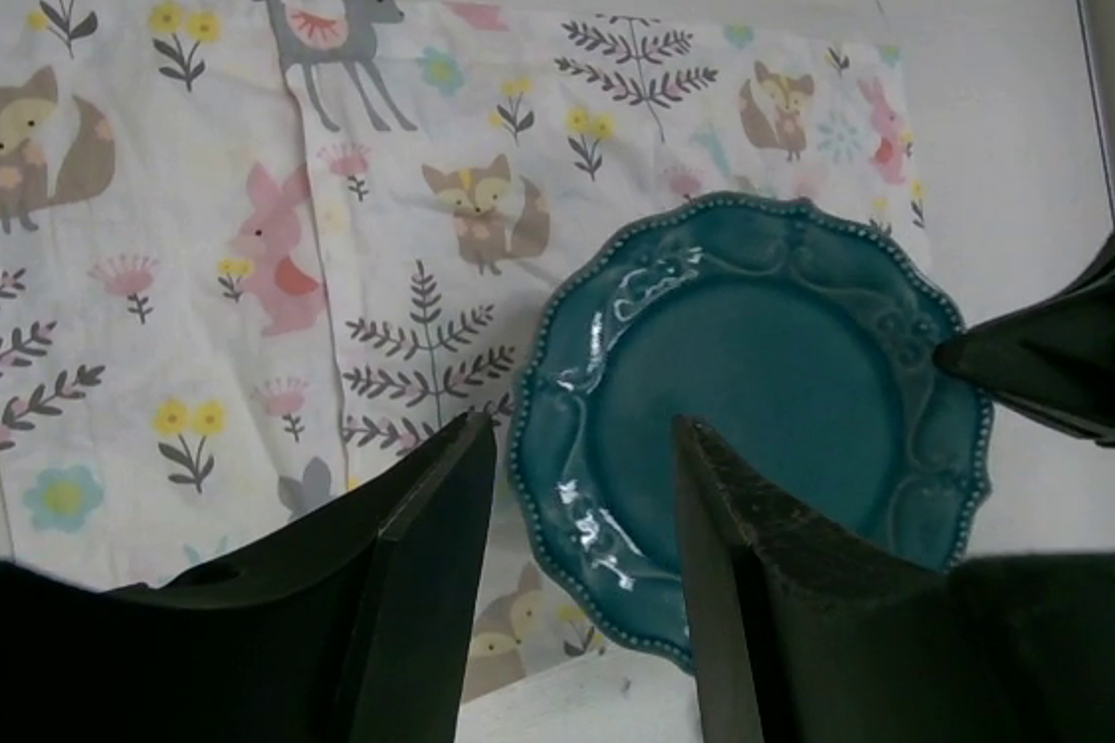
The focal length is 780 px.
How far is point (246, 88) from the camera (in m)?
0.348
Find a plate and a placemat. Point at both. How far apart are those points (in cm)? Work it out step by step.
Plate: pixel (761, 373), depth ~ 33.3 cm
Placemat: pixel (208, 254), depth ~ 33.6 cm
Difference in the image plane ~ 24.5 cm
Depth difference = 33.6 - 33.3 = 0.3 cm
Straight-line distance = sqrt(difference in the image plane**2 + depth difference**2) = sqrt(24.5**2 + 0.3**2) = 24.5 cm
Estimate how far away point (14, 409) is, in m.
0.300
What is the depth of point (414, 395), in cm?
37.5
